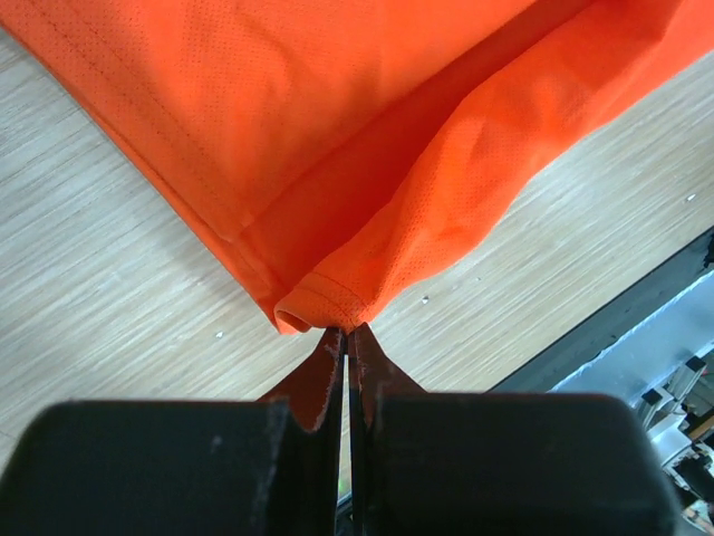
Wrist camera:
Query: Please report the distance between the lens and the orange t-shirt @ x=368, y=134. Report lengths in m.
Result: That's 0.196 meters.
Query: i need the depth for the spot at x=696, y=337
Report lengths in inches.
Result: 30.7 inches, roughly.
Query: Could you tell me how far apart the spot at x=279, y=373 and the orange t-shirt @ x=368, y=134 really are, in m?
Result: I get 0.156 meters.
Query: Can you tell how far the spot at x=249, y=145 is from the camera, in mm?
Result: About 172 millimeters from the camera.
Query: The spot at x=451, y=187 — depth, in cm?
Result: That's 17.7 centimeters.
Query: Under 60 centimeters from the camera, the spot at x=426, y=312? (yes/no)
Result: yes
